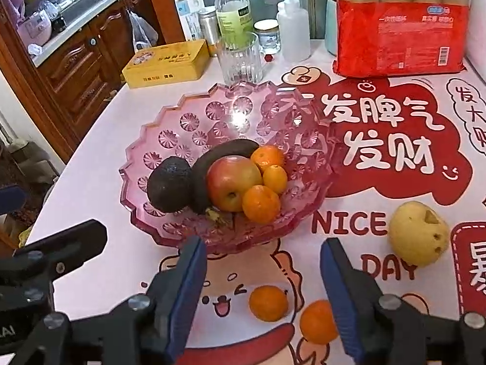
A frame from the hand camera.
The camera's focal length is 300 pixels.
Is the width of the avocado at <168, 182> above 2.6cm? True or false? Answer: true
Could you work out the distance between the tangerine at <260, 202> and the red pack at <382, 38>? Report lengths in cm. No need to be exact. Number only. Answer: 37
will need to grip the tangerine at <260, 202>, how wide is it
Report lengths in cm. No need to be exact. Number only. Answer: 4
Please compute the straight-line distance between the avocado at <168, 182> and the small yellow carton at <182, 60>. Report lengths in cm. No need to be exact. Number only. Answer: 35
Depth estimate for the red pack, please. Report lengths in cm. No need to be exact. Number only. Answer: 46
